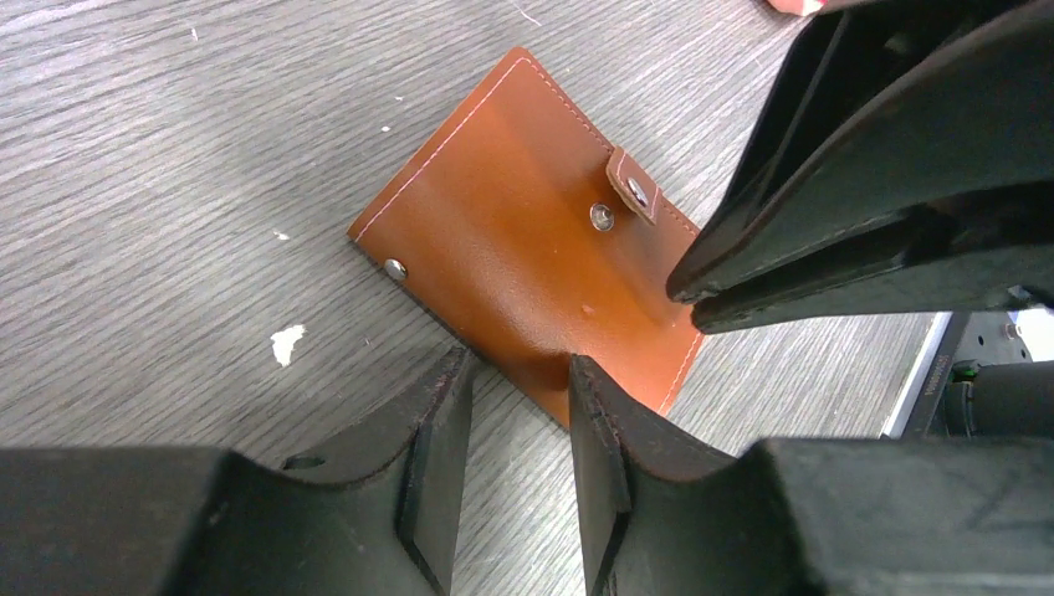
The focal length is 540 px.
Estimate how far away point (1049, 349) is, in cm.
36.6
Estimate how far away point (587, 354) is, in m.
0.154
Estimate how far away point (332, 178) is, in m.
0.146
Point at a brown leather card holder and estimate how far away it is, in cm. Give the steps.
Position in the image: (525, 229)
Endpoints: (431, 138), (687, 370)
Span in pixels = √((687 − 431)² + (370 − 138)²) = 345 px
Physical span ≈ 10.2 cm
Distance from the camera = focal length × physical span ÷ span in pixels = 540 × 10.2 ÷ 345 = 16.0 cm
